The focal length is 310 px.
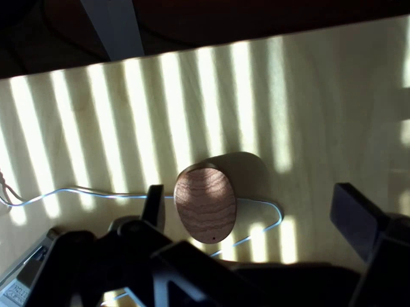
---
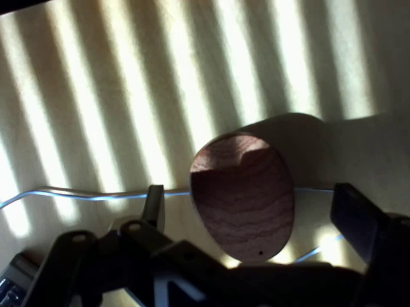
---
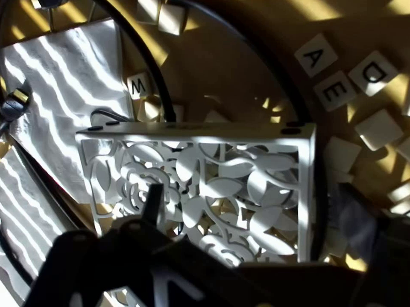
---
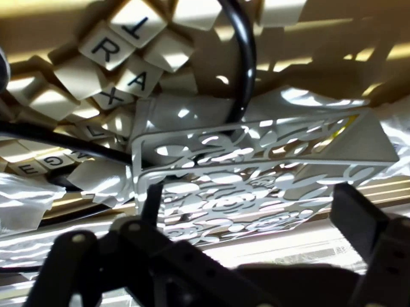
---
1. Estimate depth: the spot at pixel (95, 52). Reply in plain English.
From where the picture was taken, the spot at pixel (95, 52) is about 13.8cm away.
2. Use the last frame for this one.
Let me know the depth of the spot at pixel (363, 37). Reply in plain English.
The spot at pixel (363, 37) is at a depth of 17.1cm.
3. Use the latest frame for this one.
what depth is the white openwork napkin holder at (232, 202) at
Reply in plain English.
In camera coordinates, the white openwork napkin holder at (232, 202) has a depth of 22.1cm.
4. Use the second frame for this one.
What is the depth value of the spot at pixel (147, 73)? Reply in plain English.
The image puts the spot at pixel (147, 73) at a depth of 17.5cm.
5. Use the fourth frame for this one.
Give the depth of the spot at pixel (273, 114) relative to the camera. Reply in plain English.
The camera depth at the spot at pixel (273, 114) is 19.3cm.
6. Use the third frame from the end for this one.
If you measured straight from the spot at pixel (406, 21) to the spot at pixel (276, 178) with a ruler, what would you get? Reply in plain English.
The spot at pixel (406, 21) and the spot at pixel (276, 178) are 11.5cm apart.
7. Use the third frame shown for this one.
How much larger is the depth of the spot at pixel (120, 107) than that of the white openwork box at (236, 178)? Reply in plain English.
The depth of the spot at pixel (120, 107) exceeds that of the white openwork box at (236, 178) by 8.1cm.
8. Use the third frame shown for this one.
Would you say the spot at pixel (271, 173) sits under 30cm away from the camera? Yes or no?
Yes
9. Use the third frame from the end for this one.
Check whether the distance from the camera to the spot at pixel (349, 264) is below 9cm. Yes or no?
No
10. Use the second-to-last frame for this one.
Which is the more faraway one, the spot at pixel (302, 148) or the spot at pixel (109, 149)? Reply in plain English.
Out of the spot at pixel (302, 148) and the spot at pixel (109, 149), the one further from the camera is the spot at pixel (109, 149).
